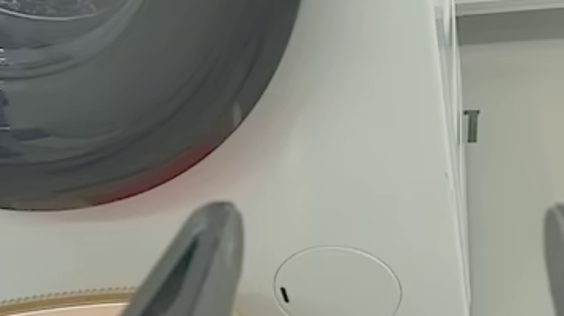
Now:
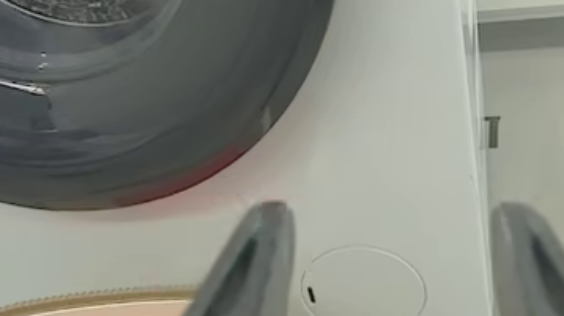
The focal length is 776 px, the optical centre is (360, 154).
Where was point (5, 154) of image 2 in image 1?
out of view
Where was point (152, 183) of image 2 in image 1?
[117, 182]
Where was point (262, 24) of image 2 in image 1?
[228, 19]
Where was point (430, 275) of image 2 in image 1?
[405, 274]
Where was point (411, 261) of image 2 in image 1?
[386, 260]
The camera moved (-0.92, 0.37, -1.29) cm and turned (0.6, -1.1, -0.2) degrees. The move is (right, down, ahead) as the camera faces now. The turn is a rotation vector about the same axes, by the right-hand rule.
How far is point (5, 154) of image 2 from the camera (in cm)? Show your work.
Same point in image 1: out of view, so can't triangulate
Depth ≈ 53.7 cm
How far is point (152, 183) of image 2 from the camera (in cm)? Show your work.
Same point in image 1: (117, 182)
Lens distortion: small
Corrected for the turn = (117, 182) rotated by (-0.6, 1.1, 0.2) degrees = (133, 189)
Shift in x = 133 - 152 = -19 px
Pixels from centre = 133 - 360 = -227 px
Depth = (focal length × move right - pixels from centre × move ahead) / shift = (776 × (-0.92) - (-227) × (-1.29)) / (-19) = (-713.92 - 292.83) / (-19) = -1006.75 / (-19) = 53.0 cm
